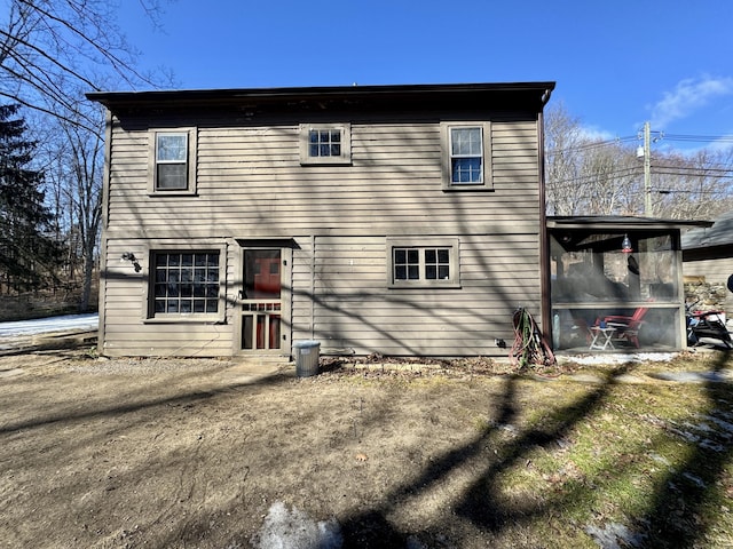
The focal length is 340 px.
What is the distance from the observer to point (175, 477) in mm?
2920

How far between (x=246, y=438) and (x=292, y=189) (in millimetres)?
4947

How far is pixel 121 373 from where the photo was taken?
613cm

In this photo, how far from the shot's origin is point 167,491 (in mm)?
2732

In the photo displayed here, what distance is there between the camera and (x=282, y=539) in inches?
85.7

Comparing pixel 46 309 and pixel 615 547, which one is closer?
pixel 615 547

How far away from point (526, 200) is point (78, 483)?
305 inches

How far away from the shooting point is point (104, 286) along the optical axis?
7027 mm

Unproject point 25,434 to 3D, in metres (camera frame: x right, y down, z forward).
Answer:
(-3.84, 1.80, 3.78)

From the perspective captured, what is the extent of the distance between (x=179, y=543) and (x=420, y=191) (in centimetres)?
639

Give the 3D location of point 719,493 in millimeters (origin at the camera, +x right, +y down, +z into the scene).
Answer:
(2820, 1750, 2678)

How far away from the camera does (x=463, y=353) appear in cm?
682

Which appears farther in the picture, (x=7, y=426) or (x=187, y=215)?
(x=187, y=215)

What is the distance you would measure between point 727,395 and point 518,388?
2.87m

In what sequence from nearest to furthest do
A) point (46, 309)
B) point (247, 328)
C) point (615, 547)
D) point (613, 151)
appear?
point (615, 547) → point (247, 328) → point (46, 309) → point (613, 151)

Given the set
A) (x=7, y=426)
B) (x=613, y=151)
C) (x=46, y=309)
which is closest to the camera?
(x=7, y=426)

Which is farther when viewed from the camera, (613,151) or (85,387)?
(613,151)

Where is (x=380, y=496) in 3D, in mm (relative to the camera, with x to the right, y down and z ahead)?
(113, 1756, 2645)

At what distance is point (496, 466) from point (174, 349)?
6.52 metres

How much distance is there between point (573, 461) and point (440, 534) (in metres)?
1.74

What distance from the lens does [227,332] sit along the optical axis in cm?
698

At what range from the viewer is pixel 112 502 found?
258 cm

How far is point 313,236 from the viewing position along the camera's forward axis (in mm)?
6973
